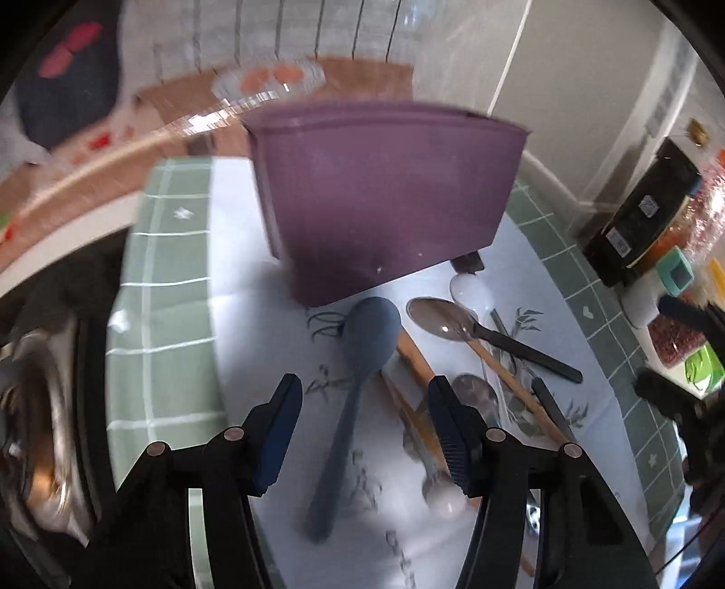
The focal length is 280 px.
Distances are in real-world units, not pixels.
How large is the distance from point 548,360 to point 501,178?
145 millimetres

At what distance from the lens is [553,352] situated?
7.64 inches

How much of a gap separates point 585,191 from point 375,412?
334mm

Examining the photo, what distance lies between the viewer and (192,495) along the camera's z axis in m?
0.103

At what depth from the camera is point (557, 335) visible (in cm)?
20.3

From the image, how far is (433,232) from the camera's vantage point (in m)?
0.174

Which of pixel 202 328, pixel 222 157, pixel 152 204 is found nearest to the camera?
pixel 202 328

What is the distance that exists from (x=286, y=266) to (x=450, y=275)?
0.128 metres

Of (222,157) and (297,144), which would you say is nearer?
(297,144)

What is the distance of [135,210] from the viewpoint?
20.5 centimetres

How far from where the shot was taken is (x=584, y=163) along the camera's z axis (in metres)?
0.218

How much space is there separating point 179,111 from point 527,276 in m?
0.387

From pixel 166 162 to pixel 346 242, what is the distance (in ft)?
0.797

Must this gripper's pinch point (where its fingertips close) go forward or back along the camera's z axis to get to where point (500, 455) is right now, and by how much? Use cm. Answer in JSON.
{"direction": "back", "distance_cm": 6.9}

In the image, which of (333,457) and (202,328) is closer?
(333,457)

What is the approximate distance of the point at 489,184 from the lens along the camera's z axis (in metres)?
0.161

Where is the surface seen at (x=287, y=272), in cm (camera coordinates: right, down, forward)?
(-4.4, -2.0, 15.7)

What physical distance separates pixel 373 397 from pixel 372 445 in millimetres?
29

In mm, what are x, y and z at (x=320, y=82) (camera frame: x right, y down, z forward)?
(-46, -239, 225)

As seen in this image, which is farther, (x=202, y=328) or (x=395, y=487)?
(x=202, y=328)

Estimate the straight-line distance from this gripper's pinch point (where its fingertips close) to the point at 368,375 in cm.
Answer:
3.3

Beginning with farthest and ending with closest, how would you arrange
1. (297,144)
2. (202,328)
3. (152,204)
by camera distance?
(152,204)
(202,328)
(297,144)

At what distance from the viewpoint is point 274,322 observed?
173 millimetres

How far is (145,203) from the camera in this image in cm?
18.3

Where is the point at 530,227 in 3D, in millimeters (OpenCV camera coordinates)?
(186, -88, 263)

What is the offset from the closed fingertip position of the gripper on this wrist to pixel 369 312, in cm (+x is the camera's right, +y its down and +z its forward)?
(0.4, -3.1, 4.9)

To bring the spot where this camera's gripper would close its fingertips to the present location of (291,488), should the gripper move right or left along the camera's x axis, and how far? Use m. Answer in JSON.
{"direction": "left", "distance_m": 0.039}
